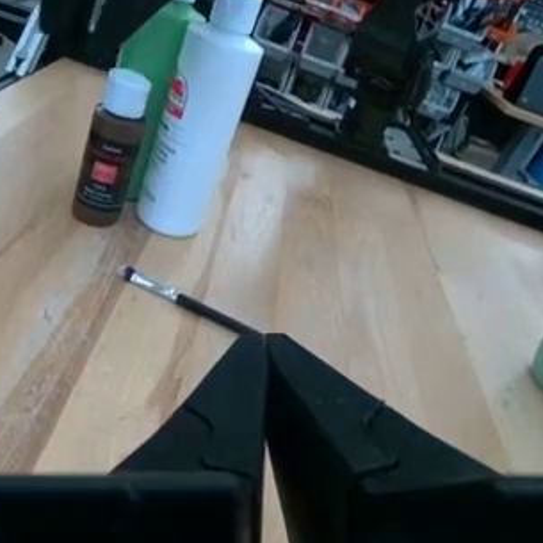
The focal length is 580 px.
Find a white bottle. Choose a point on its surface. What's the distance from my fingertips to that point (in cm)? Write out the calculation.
Where the fingertips would meet: at (259, 355), depth ≈ 10.9 cm
White bottle: at (219, 61), depth ≈ 34.8 cm
Forward = object depth - fingertip depth = 34.8 - 10.9 = 23.9 cm
Right of the fingertips ≈ -0.1 cm
Down from the fingertips ≈ -13.7 cm
Total distance = √(forward² + right² + down²) = √(23.9² + (-0.1)² + (-13.7)²) = 27.5 cm
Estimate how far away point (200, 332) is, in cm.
32.7
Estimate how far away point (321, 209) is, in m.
0.527
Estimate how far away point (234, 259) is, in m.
0.403
